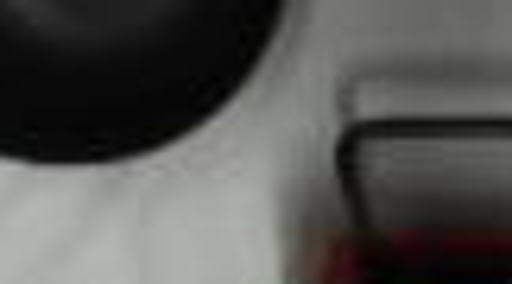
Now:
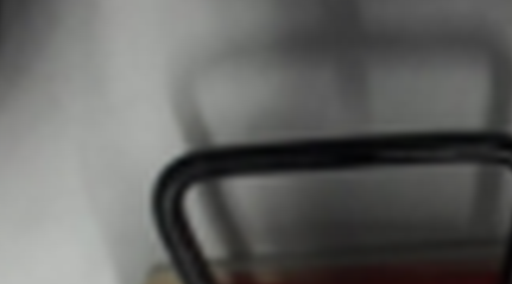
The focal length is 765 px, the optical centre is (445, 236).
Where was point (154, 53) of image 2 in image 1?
[331, 65]
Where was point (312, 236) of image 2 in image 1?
[419, 202]
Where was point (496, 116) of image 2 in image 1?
out of view
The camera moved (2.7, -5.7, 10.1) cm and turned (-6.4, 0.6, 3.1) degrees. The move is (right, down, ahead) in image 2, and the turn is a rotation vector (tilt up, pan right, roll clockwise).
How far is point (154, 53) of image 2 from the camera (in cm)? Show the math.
In image 1: (331, 65)
Lens distortion: small
With the camera's turn undone = (331, 65) rotated by (6.4, -0.6, -3.1) degrees = (307, -21)
Parallax in x = 307 − 154 = 153 px
Pixels from centre = 307 − 445 = -138 px
Depth = (focal length × move right − pixels from centre × move ahead) ÷ parallax = (765 × 2.7 − (-138) × 10.1) ÷ 153 = (2065.5 − (-1393.8)) ÷ 153 = 3459.3 ÷ 153 = 22.6 cm
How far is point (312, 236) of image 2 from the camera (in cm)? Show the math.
In image 1: (419, 202)
Lens distortion: small
With the camera's turn undone = (419, 202) rotated by (6.4, -0.6, -3.1) degrees = (406, 117)
Parallax in y = 117 − 236 = -119 px
Pixels from centre = 117 − 236 = -119 px
Depth = (focal length × move down − pixels from centre × move ahead) ÷ parallax = (765 × (-5.7) − (-119) × 10.1) ÷ (-119) = (-4360.5 − (-1201.9)) ÷ (-119) = -3158.6 ÷ (-119) = 26.5 cm
